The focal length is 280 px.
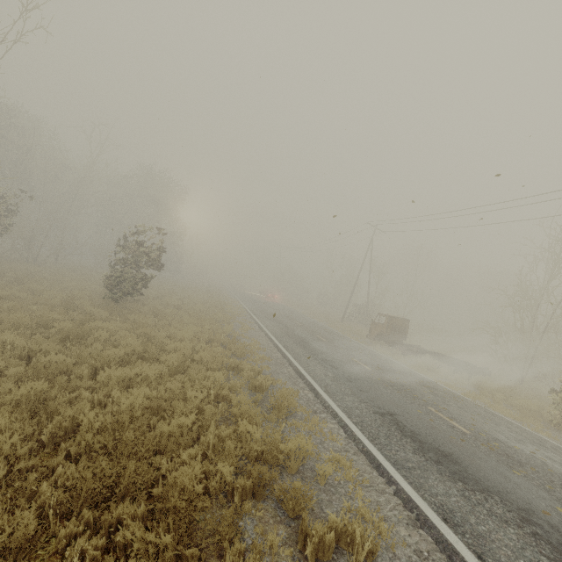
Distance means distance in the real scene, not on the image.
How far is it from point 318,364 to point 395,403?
359 cm

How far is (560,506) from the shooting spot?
5.37 meters

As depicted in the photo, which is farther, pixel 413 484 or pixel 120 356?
pixel 120 356

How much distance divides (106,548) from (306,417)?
466 centimetres

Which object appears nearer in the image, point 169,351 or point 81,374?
point 81,374

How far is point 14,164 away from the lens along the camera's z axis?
23.5 m

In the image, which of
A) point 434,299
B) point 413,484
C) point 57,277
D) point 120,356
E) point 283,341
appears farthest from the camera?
point 434,299

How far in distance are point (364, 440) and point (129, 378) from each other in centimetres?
611

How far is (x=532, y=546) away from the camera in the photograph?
168 inches

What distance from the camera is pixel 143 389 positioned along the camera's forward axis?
644cm

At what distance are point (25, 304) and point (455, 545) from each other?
16.0 meters

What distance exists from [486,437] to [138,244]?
16395mm

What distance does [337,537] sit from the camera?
3.88 m

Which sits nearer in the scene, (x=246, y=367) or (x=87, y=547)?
(x=87, y=547)

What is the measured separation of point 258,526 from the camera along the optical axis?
3.90m

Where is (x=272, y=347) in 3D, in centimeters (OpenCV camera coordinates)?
(-42, 334, 1417)

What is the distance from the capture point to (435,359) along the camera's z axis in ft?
55.9

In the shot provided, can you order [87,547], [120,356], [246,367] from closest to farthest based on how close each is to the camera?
[87,547] → [120,356] → [246,367]

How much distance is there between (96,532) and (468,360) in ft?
82.2

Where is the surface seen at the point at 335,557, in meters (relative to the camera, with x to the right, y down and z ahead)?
(0.71, 3.61, 3.68)

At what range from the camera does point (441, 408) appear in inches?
374
